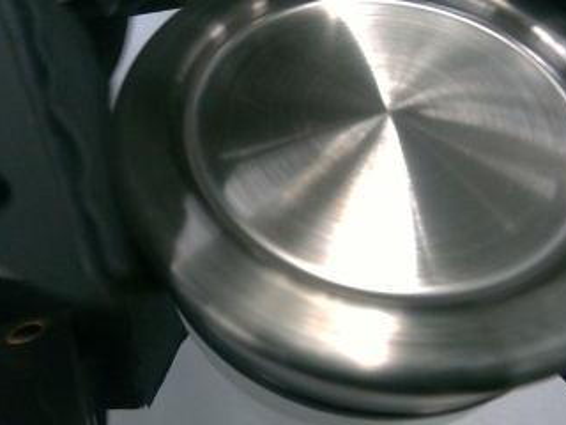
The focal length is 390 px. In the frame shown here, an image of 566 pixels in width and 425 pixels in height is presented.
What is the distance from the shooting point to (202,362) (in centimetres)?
18.3

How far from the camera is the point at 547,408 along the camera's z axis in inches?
5.93

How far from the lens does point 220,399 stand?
0.563 feet

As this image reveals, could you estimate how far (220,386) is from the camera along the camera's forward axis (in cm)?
17.5
